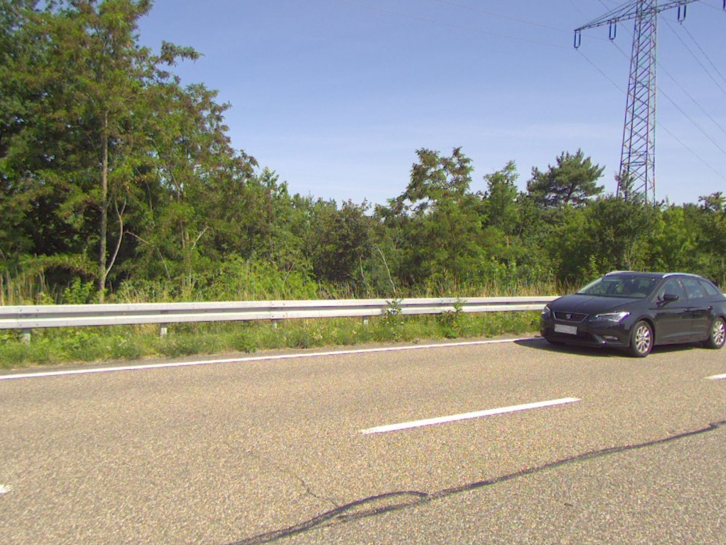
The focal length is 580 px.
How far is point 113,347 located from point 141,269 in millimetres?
12055

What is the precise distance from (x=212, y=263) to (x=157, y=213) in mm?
2770

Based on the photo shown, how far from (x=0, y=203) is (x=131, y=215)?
4348 mm

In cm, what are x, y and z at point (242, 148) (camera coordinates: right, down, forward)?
(-450, -442, 2119)

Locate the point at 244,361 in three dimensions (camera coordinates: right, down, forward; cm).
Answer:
(-170, 121, 813)

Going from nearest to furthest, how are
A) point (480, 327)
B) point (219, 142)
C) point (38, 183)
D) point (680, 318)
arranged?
1. point (680, 318)
2. point (480, 327)
3. point (38, 183)
4. point (219, 142)

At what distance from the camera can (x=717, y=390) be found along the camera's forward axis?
24.7 ft

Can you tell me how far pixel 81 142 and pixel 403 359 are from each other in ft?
48.5

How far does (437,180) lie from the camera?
22.9 meters

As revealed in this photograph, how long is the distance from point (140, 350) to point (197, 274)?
9591mm

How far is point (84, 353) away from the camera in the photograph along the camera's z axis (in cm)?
782

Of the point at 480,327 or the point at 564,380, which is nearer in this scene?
the point at 564,380

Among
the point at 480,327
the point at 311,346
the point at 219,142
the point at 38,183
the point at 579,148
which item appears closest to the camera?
the point at 311,346

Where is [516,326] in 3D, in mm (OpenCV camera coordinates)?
(3272, 1123, 13109)

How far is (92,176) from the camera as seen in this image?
54.1ft

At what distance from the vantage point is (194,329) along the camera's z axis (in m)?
9.35

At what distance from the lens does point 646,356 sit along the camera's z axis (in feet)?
32.6

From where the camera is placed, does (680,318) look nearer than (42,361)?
No

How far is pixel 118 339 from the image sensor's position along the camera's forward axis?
8.24 metres

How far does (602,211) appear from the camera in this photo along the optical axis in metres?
28.0

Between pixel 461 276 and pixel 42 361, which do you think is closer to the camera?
pixel 42 361

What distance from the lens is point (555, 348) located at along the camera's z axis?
34.8 ft

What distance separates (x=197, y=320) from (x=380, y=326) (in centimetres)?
340
